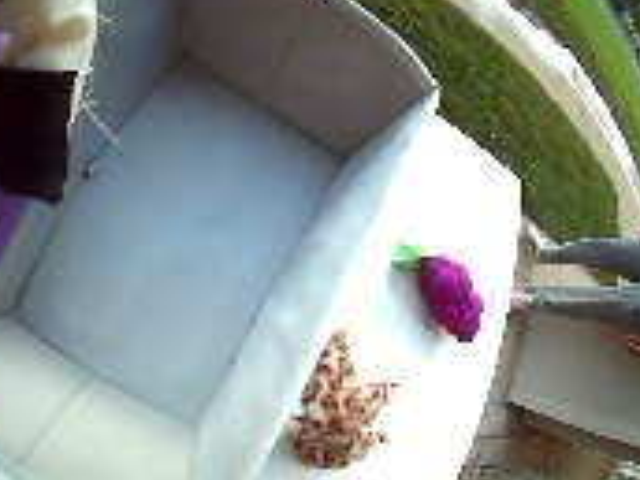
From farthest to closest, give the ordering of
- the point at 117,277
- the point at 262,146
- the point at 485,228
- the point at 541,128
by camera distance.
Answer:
the point at 541,128 → the point at 485,228 → the point at 262,146 → the point at 117,277

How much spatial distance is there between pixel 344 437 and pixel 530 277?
1873 millimetres

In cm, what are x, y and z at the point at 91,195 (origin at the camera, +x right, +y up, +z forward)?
(-21.3, 4.1, 21.5)

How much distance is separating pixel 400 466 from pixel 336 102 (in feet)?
1.468

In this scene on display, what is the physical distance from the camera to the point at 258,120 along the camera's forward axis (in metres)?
0.272

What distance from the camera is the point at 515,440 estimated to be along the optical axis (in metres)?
1.429

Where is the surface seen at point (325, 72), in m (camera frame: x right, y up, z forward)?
(0.004, 0.134, 0.204)

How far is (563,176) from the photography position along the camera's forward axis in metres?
1.778

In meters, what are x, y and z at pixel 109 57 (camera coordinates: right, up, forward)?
(-0.159, 0.137, 0.155)

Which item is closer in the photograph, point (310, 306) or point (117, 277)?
point (310, 306)

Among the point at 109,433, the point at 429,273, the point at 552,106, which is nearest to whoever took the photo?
the point at 109,433

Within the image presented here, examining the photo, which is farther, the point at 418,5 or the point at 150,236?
the point at 418,5

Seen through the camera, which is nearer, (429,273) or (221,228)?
(221,228)

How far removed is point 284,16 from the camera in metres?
0.171

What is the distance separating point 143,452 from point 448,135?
504mm

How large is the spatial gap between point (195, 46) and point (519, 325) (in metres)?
1.972

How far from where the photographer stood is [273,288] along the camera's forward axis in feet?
0.828

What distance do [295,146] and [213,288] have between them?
0.531 ft

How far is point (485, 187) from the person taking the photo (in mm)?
406

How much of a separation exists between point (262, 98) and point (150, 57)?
0.377ft

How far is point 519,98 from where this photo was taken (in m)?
1.646

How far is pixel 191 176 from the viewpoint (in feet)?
0.816

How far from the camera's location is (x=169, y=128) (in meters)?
0.244
